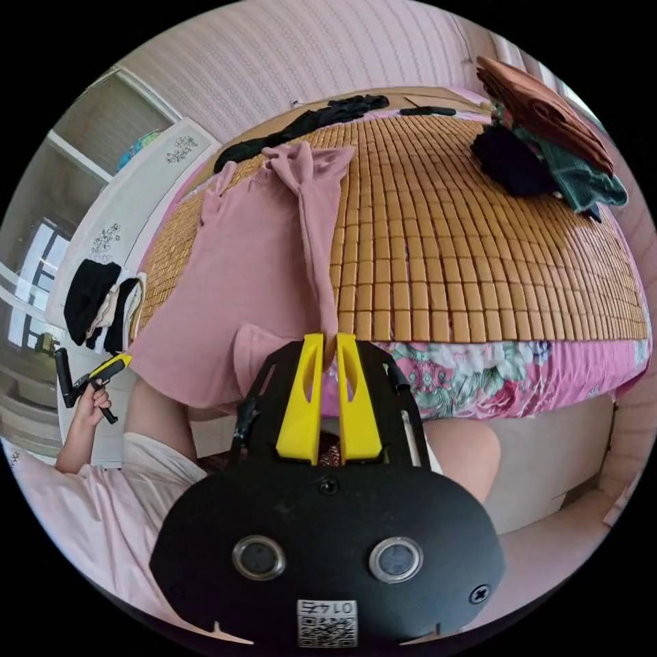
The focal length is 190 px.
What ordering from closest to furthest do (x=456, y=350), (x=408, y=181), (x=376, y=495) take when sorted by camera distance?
(x=376, y=495) → (x=456, y=350) → (x=408, y=181)

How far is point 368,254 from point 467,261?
0.509ft

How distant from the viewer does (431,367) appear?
22.2 centimetres

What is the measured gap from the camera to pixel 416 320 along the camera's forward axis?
23.7 cm

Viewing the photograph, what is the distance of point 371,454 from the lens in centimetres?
5.7

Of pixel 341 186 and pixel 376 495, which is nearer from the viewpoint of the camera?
pixel 376 495

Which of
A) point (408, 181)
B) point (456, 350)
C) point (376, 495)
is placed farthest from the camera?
point (408, 181)

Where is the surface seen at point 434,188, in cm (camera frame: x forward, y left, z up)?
(27.9, -20.5, 28.9)

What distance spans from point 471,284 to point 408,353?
0.136 m

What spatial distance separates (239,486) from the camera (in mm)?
42

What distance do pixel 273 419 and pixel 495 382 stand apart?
263mm

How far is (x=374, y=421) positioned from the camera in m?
0.067

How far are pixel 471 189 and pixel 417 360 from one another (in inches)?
14.42

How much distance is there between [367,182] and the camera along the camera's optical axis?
33.7 cm

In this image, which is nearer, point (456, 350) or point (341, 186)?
point (456, 350)

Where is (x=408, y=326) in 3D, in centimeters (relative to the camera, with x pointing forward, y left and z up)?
(23.9, -10.2, 1.3)

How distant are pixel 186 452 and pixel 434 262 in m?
0.628

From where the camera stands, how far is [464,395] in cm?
20.1

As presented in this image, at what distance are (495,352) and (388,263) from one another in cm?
19.6

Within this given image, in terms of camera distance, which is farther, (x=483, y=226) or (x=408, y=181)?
(x=408, y=181)

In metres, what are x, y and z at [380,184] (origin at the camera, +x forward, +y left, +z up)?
(0.321, -0.106, 0.315)

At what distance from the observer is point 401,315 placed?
0.246 metres

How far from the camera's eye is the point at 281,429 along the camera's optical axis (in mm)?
65
